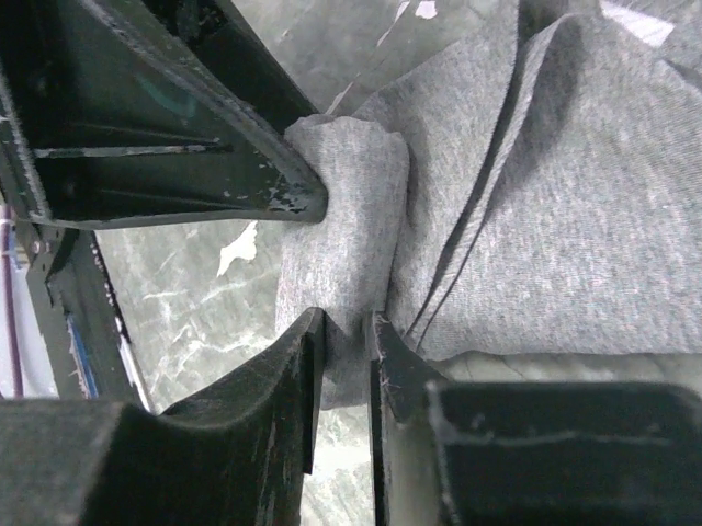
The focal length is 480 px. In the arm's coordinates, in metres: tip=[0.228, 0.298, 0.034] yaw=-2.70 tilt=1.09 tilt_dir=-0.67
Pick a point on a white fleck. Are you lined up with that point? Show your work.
White fleck: pixel (241, 249)
Going straight down, the gripper lands at: (346, 320)
Error right in the image ≈ -0.089 m
Error up in the image ≈ 0.028 m
Image right, in the arm's axes = (cos(yaw), sin(yaw)) = (cos(-2.70), sin(-2.70)) = (-0.904, -0.427)
Image up, in the arm's axes = (-sin(yaw), cos(yaw)) = (0.427, -0.904)
Move = error right × image right + error up × image up = -0.089 × (-0.904, -0.427) + 0.028 × (0.427, -0.904) = (0.092, 0.013) m
Target = tip + move = (0.228, 0.298) + (0.092, 0.013) = (0.320, 0.311) m
Distance to move = √(0.092² + 0.013²) = 0.093 m
Lined up (within 0.02 m)? 0.093 ≥ 0.02, so no
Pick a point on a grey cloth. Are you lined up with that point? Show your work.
Grey cloth: pixel (577, 236)
Going straight down, the gripper lands at: (346, 320)
Error right in the image ≈ 0.063 m
Error up in the image ≈ 0.024 m
Image right, in the arm's axes = (cos(yaw), sin(yaw)) = (cos(-2.70), sin(-2.70)) = (-0.904, -0.427)
Image up, in the arm's axes = (-sin(yaw), cos(yaw)) = (0.427, -0.904)
Move = error right × image right + error up × image up = 0.063 × (-0.904, -0.427) + 0.024 × (0.427, -0.904) = (-0.047, -0.049) m
Target = tip + move = (0.228, 0.298) + (-0.047, -0.049) = (0.181, 0.249) m
Distance to move = √((-0.047)² + (-0.049)²) = 0.068 m
Lined up (within 0.02 m)? 0.068 ≥ 0.02, so no
